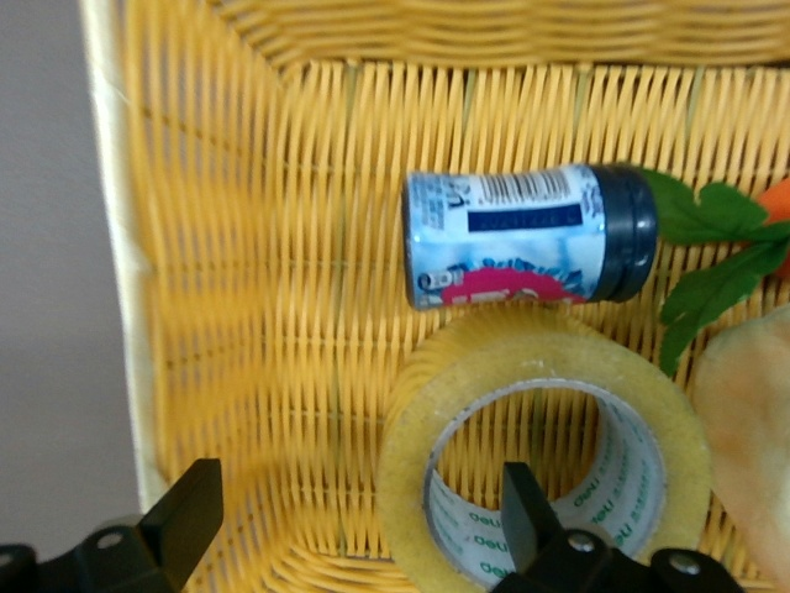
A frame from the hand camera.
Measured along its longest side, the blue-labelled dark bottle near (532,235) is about 78 mm.
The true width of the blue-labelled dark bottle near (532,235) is 41 mm.
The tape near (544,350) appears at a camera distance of 152 mm.
